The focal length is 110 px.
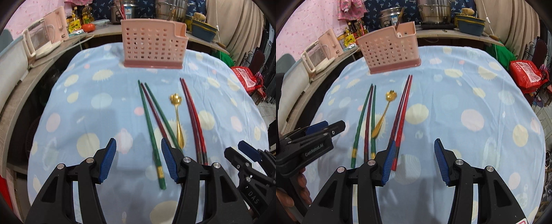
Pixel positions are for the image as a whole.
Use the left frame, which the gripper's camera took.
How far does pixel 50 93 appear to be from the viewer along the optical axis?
1.427ft

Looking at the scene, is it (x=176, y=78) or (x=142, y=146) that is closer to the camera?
(x=142, y=146)

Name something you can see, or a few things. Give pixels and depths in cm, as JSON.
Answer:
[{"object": "dark maroon chopstick", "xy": [153, 112], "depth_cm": 20.6}, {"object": "blue spotted cloth", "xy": [96, 96], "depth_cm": 23.0}, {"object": "green chopstick", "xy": [152, 138], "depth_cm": 17.5}, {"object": "pink perforated holder", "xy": [153, 43], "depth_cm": 23.4}, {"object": "gold spoon", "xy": [177, 120], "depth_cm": 19.6}]

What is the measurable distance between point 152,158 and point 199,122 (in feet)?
0.394

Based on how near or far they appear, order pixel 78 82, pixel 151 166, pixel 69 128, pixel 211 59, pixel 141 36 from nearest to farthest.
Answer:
pixel 151 166, pixel 69 128, pixel 141 36, pixel 78 82, pixel 211 59

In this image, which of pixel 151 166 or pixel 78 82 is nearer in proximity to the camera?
pixel 151 166

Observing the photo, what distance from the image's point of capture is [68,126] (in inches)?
7.21

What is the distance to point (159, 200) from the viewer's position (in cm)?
11.5

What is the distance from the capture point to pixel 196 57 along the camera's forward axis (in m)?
0.335

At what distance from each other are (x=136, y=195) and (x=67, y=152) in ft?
0.457

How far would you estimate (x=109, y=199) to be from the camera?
0.114m

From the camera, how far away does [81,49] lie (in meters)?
0.544

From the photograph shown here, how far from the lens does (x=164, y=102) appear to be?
220 mm

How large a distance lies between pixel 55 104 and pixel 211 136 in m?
0.374

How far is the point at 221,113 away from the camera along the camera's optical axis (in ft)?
0.661

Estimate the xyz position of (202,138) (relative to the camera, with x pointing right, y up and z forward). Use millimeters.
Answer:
(122, -50, 170)

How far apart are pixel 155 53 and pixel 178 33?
11.7 cm

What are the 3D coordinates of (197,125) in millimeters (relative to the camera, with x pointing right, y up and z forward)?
(118, -28, 187)
